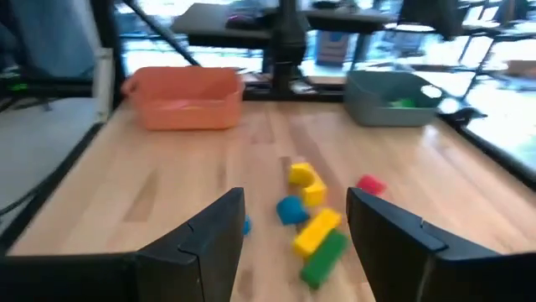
1. How deep is the green block located at [316, 268] relative to the fingertips, in the gripper's pointing direction?
[1] 19.6 cm
[2] 29.9 cm
[3] 12.9 cm
[3]
2. What direction, left or right, puts the gripper in line with the green block located at [316, 268]?
[1] left
[2] right
[2]
3. How far ahead of the fingertips is the red block located at [369, 184], measured along the gripper's pointing direction?
[1] 26.3 cm
[2] 12.3 cm
[1]
4. How much higher or lower than the tool line is the green block located at [316, 268], as seen by the wrist camera?
[1] up 16.0 cm
[2] down 16.0 cm
[2]
5. Do you need to move left to be aligned with the red block located at [369, 184]?
[1] Yes
[2] No
[2]
